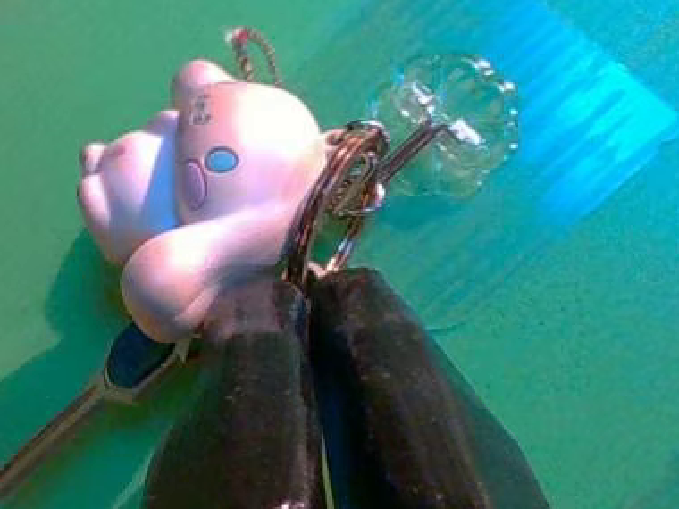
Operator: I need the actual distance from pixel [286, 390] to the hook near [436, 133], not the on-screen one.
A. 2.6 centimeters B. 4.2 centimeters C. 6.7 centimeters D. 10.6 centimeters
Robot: C. 6.7 centimeters
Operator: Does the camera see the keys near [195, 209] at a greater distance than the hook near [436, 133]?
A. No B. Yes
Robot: A. No
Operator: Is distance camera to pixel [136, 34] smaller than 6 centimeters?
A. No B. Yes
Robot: A. No
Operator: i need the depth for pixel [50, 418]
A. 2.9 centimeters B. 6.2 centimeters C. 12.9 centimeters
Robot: C. 12.9 centimeters
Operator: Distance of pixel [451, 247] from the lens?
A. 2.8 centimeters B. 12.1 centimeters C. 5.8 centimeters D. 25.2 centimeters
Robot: B. 12.1 centimeters
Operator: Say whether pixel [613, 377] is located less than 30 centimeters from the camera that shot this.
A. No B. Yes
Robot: B. Yes
